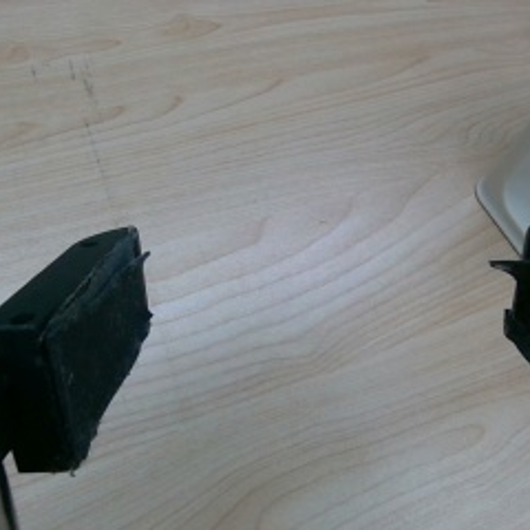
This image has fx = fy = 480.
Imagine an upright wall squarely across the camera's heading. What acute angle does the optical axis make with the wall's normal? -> 59°
